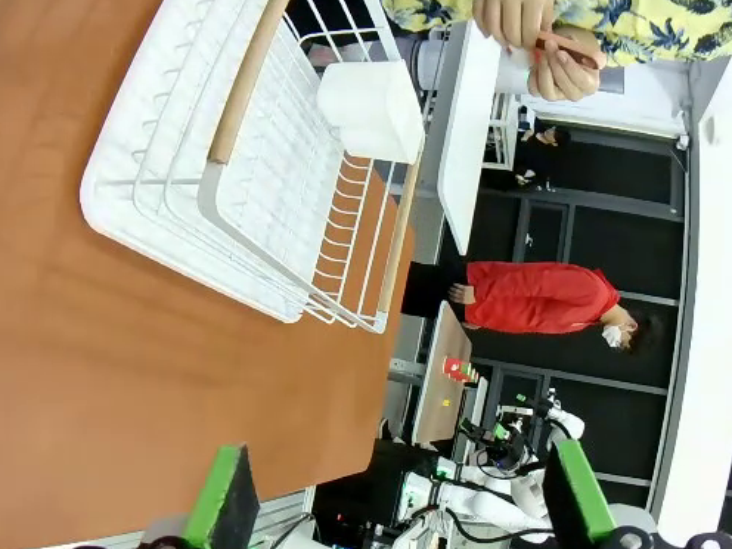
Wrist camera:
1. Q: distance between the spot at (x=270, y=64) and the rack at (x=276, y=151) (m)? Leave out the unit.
0.108
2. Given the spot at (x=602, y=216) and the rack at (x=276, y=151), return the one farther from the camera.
spot at (x=602, y=216)
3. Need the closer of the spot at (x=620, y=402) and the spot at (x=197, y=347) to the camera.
spot at (x=197, y=347)
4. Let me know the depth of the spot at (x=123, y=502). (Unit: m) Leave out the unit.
0.438
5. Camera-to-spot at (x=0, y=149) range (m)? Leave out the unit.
0.292
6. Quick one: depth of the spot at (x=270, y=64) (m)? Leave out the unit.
0.595
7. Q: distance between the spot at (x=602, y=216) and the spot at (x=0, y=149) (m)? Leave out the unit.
5.629
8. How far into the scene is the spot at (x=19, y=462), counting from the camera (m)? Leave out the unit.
0.324
